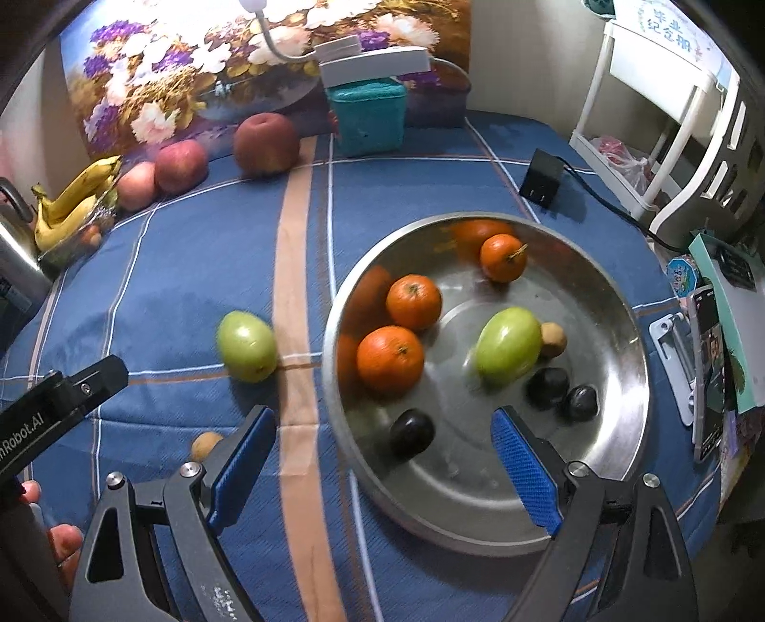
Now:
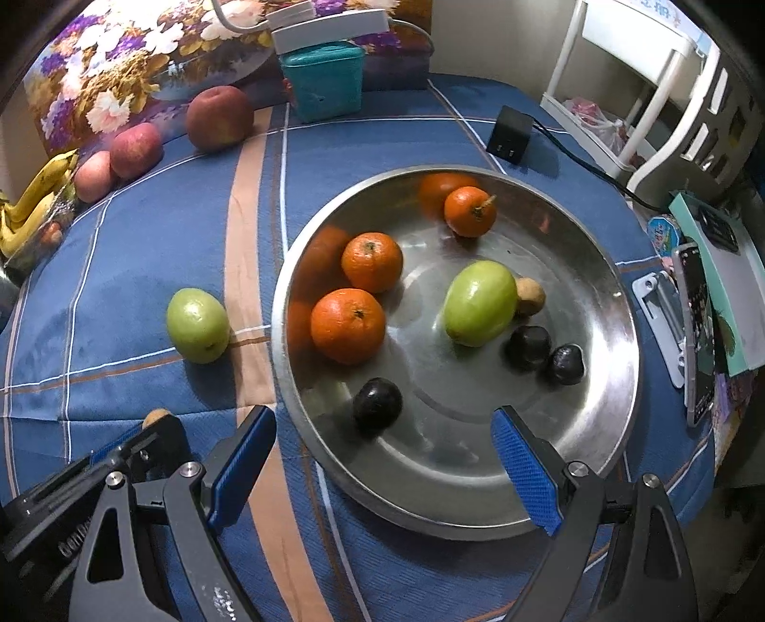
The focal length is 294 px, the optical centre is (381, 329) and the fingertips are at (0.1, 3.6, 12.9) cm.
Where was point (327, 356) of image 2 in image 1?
[371, 387]
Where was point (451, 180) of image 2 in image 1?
[487, 227]
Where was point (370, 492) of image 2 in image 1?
[401, 507]
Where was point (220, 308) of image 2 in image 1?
[270, 333]
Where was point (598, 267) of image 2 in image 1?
[617, 311]
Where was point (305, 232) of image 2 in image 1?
[355, 271]
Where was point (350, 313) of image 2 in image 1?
[395, 350]
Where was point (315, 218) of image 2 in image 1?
[364, 258]
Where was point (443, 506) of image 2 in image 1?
[464, 525]
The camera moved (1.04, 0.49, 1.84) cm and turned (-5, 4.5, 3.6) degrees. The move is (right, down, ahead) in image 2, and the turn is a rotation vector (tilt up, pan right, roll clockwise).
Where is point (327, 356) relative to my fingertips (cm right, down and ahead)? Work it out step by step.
Same point in image 1: (371, 387)
Lens distortion: small
Without the rotation = (371, 387) rotated by (5, -4.5, -3.6) degrees = (351, 362)
Disparity in x = 351 − 327 = 24 px
Pixels from centre = 351 − 381 = -30 px
Depth = (focal length × move right − pixels from centre × move ahead) / disparity = (294 × 1.04 − (-30) × 1.84) / 24 = (305.76 − (-55.2)) / 24 = 360.96 / 24 = 15.0 cm
Right of the camera = (x − centre x) × depth / focal length = (327 − 381) × 15.0 / 294 = -2.8 cm
Down from the camera = (y − centre y) × depth / focal length = (356 − 329) × 15.0 / 294 = 1.4 cm
From the fingertips = (right, down, depth) − fingertips = (-2.8, 1.4, 15.0) − (0.1, 3.6, 12.9) = (-2.9, -2.2, 2.1) cm
Would the fingertips close on that exact spot? no
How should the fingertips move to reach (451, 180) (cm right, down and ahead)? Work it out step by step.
Same point in image 1: (487, 227)
Lens distortion: too large to triangulate
Estimated depth ≈ 18.8 cm
Right of the camera ≈ 5.0 cm
Down from the camera ≈ -10.7 cm
From the fingertips = (right, down, depth) − fingertips = (5.0, -10.7, 18.8) − (0.1, 3.6, 12.9) = (4.9, -14.3, 5.9) cm
Would the fingertips close on that exact spot? no
